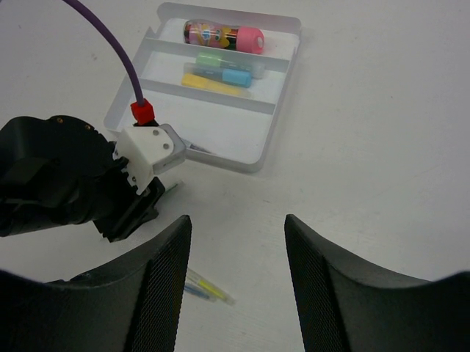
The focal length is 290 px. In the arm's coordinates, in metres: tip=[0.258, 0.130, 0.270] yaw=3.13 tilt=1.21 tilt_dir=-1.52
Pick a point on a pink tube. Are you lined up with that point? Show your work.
Pink tube: pixel (220, 35)
Where the gripper would land if it went straight down: (272, 254)
Error right in the picture ≈ -0.069 m
Error up in the picture ≈ 0.343 m
Picture right, in the arm's axes = (cos(yaw), sin(yaw)) = (cos(3.13), sin(3.13)) = (-1.000, 0.012)
Picture up, in the arm's axes = (-sin(yaw), cos(yaw)) = (-0.012, -1.000)
Move = error right × picture right + error up × picture up = -0.069 × (-1.000, 0.012) + 0.343 × (-0.012, -1.000) = (0.065, -0.344) m
Target = tip + move = (0.258, 0.130) + (0.065, -0.344) = (0.323, -0.214) m
Length of the move = √(0.065² + (-0.344)²) = 0.350 m
Lined up (within 0.02 m)? 0.350 ≥ 0.02, so no
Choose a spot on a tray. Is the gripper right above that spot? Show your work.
Tray: pixel (242, 130)
Where the gripper would land if it went straight down: (272, 254)
Error right in the picture ≈ -0.040 m
Error up in the picture ≈ 0.188 m
Picture right, in the arm's axes = (cos(yaw), sin(yaw)) = (cos(3.13), sin(3.13)) = (-1.000, 0.012)
Picture up, in the arm's axes = (-sin(yaw), cos(yaw)) = (-0.012, -1.000)
Move = error right × picture right + error up × picture up = -0.040 × (-1.000, 0.012) + 0.188 × (-0.012, -1.000) = (0.038, -0.188) m
Target = tip + move = (0.258, 0.130) + (0.038, -0.188) = (0.296, -0.058) m
Length of the move = √(0.038² + (-0.188)²) = 0.192 m
Lined up (within 0.02 m)? 0.192 ≥ 0.02, so no
